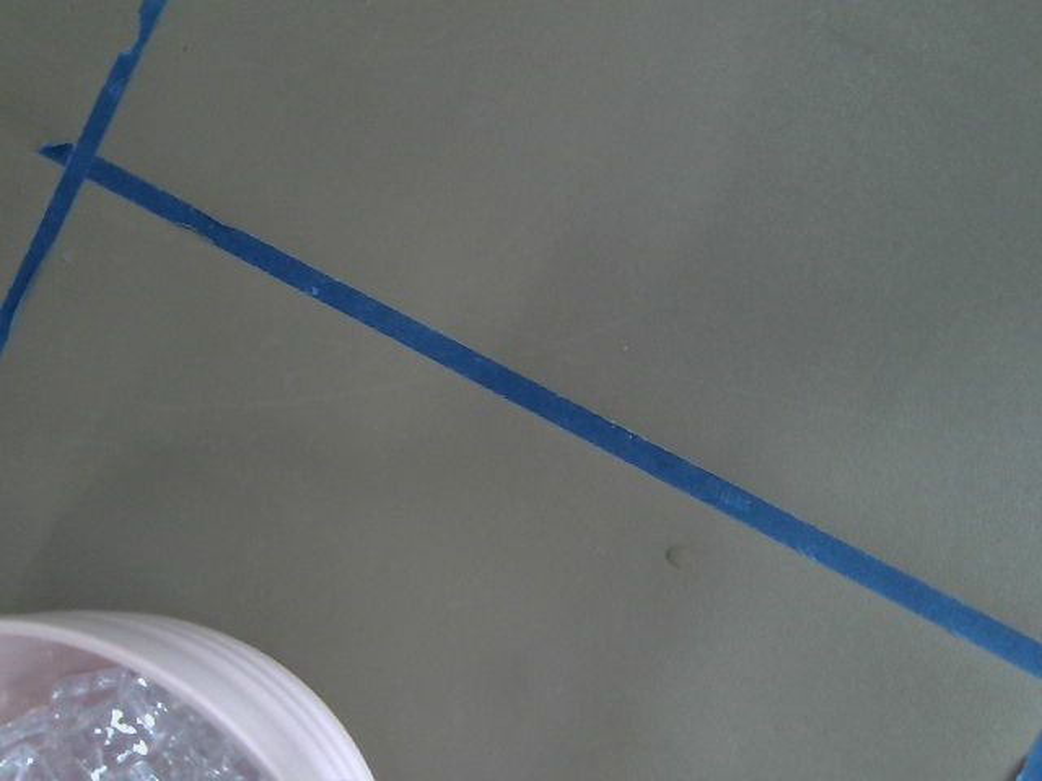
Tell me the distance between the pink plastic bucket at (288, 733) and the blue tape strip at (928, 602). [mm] about 198 mm
